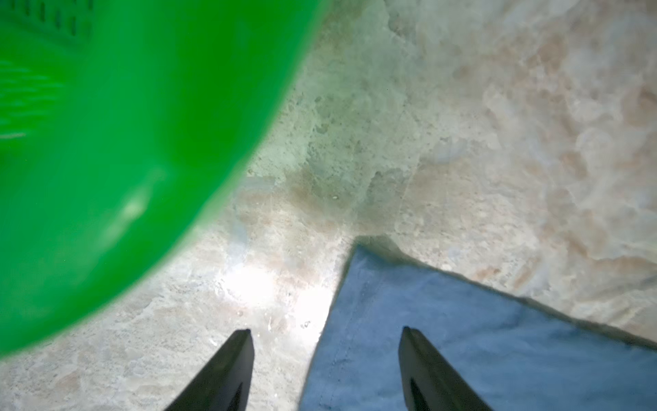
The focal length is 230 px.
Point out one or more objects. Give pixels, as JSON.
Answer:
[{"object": "green perforated basket", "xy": [106, 142]}]

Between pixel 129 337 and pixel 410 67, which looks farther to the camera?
pixel 129 337

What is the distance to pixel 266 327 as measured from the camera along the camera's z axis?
13.7 centimetres

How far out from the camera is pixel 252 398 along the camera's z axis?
0.491ft

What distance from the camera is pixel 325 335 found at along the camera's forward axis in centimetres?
13.6

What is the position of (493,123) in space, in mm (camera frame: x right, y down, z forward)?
(79, -37, 107)

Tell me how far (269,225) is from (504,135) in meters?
0.122

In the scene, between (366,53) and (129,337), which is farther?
(129,337)

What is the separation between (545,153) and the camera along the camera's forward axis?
10.9 cm

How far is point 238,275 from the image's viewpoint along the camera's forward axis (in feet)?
0.427

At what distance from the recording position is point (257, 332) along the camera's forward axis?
0.138m

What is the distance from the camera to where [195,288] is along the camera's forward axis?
13.3 cm

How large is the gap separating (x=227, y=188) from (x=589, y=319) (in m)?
0.209

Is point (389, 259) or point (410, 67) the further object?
point (389, 259)

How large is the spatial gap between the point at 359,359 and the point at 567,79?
16.8 centimetres

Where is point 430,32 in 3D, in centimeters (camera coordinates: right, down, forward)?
(4.6, -7.1, 10.0)

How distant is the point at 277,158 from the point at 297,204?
2.4 cm

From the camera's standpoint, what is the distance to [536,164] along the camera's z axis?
0.111m
